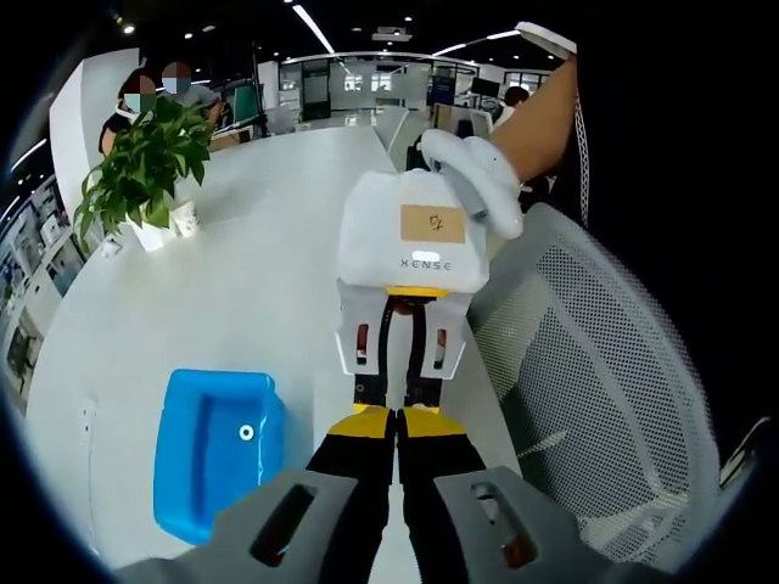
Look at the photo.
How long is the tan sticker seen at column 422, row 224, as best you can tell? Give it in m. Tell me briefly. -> 0.024 m.
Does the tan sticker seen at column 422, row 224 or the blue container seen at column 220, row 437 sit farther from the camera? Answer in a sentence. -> My answer is the blue container.
